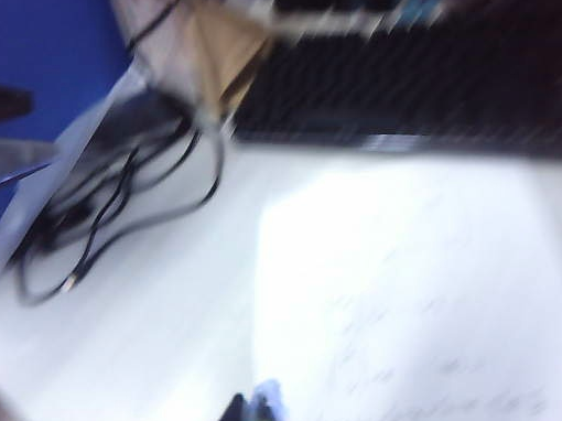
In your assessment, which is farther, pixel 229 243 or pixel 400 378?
pixel 229 243

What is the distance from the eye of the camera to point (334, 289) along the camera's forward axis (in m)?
0.362

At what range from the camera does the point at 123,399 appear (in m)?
0.380

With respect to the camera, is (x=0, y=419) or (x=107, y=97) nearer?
(x=107, y=97)

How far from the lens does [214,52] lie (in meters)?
0.507

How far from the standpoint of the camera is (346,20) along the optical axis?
0.520 meters

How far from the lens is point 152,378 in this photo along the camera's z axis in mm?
380

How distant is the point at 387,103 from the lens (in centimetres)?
40.6

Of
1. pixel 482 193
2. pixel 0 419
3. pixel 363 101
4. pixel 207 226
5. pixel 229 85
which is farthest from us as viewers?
pixel 0 419

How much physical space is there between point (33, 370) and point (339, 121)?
1.100ft

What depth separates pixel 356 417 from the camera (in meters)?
0.302

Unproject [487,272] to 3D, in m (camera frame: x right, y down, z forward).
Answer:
(0.134, 0.040, 0.323)

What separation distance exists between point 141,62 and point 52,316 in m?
0.296

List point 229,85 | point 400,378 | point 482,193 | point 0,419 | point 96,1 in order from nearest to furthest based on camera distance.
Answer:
point 400,378
point 482,193
point 229,85
point 96,1
point 0,419

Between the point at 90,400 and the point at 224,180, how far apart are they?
8.66 inches

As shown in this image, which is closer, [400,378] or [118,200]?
[400,378]

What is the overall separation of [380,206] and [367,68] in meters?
0.132

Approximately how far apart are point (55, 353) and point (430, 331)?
315 millimetres

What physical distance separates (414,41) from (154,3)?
263 mm

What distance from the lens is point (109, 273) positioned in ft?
1.550

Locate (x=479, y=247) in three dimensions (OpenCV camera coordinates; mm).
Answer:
(135, 25, 336)

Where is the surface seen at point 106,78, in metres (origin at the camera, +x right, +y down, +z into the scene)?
(-0.219, -0.166, 0.638)

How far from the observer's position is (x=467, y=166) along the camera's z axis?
0.381 metres
